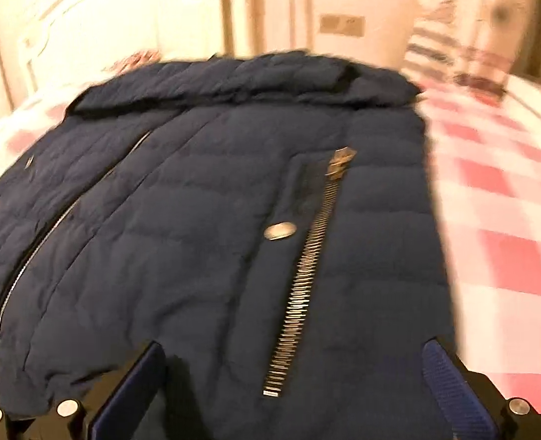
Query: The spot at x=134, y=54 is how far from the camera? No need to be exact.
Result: Around 104 centimeters.
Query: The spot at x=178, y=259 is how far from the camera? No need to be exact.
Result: Around 16 centimeters.
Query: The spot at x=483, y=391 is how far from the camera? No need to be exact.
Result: Around 6 centimeters.
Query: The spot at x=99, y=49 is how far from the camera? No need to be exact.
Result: Around 120 centimeters.
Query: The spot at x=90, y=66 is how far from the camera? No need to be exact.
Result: Around 126 centimeters.
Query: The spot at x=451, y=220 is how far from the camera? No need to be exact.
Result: Around 18 centimeters.
